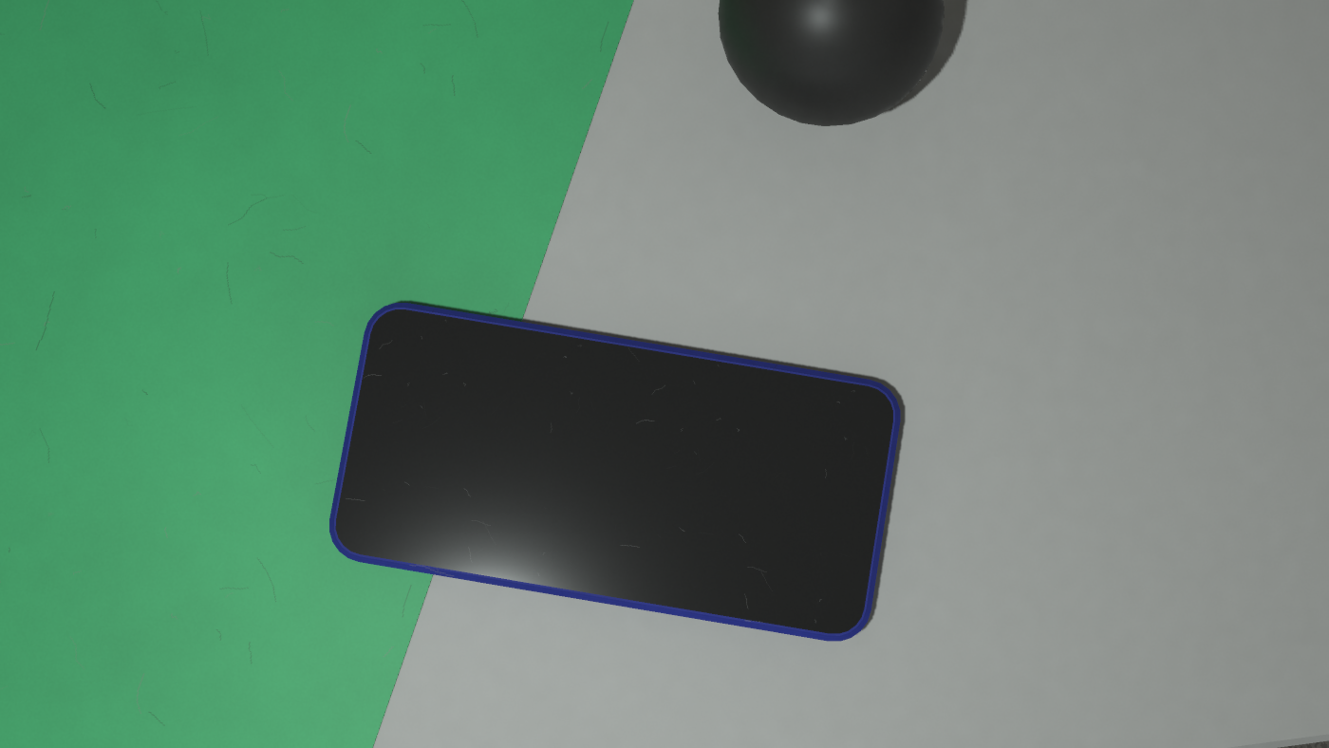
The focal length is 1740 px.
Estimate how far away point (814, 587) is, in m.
0.446
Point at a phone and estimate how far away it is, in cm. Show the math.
Location: (616, 472)
Edge pixels: (346, 426), (885, 516)
Apparent span = sqrt((885 - 346)^2 + (516 - 426)^2) = 546 px
Physical span ≈ 14.1 cm
Depth = focal length * physical span / apparent span = 1740 * 14.1 / 546 = 44.9 cm
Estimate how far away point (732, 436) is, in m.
0.450
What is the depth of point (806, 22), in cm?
41.5
